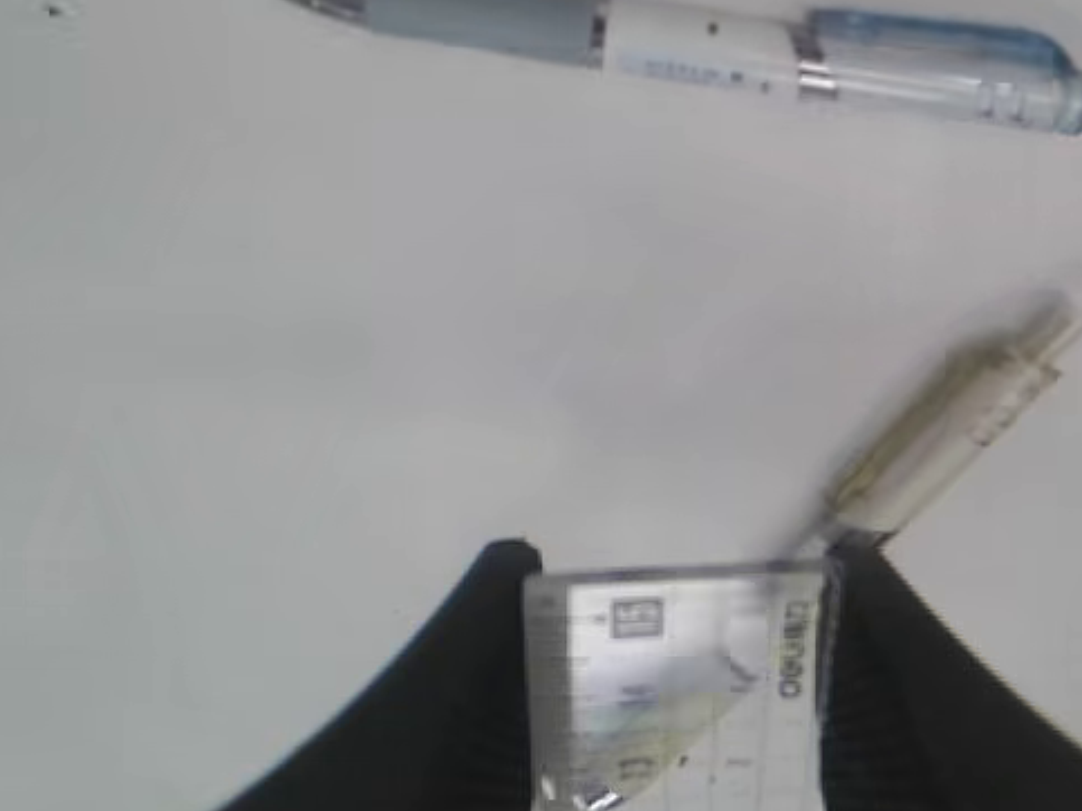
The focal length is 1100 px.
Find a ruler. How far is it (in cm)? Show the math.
Pixel: (675, 682)
Edge pixels: (532, 734), (816, 734)
Size in the image = 816 - 532 = 284 px
Actual size ~ 2.9 cm
Depth = focal length * actual size / size in the image = 1100 * 2.9 / 284 = 11.2 cm
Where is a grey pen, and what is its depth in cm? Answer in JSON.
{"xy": [1009, 77], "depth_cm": 18.5}
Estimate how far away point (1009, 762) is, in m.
0.077
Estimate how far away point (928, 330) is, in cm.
20.9
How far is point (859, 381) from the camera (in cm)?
21.2
